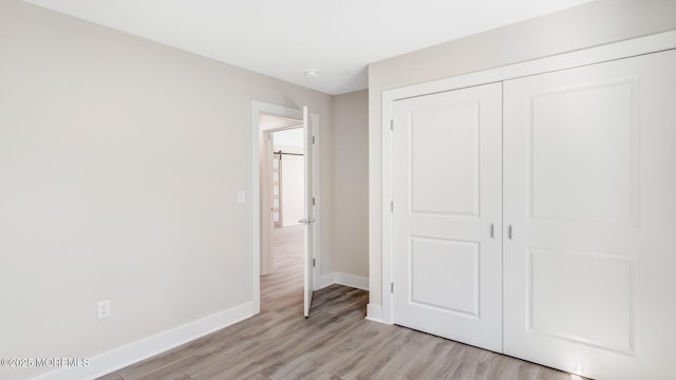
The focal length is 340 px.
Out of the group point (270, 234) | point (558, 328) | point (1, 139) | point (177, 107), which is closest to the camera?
point (1, 139)

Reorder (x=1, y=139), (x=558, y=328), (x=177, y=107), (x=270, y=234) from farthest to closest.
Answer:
1. (x=270, y=234)
2. (x=177, y=107)
3. (x=558, y=328)
4. (x=1, y=139)

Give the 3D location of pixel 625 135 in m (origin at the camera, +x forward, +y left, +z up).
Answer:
(2.05, -1.74, 0.33)

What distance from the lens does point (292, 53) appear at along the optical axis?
287 cm

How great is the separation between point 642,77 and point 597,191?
0.71 m

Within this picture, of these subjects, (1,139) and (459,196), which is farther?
(459,196)

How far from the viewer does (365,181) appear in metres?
4.12

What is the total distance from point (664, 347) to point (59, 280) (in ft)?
12.0

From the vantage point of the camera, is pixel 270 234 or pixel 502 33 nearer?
pixel 502 33

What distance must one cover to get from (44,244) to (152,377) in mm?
1087

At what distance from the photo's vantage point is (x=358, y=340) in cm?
278

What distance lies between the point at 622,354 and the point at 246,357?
2473mm

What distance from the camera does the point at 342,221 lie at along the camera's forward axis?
4.36 meters

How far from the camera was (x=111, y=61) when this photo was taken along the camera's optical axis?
93.7 inches

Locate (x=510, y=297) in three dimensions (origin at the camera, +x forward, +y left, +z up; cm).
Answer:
(245, -125, -77)

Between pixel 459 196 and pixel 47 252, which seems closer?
pixel 47 252

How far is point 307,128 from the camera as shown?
3.44 metres

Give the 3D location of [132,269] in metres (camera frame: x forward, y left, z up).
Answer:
(2.48, 1.50, -0.58)

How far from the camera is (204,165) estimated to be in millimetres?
2943

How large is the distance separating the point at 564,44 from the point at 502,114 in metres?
0.55

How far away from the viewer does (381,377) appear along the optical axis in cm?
225

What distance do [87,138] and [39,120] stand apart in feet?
0.84

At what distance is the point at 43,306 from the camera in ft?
6.81
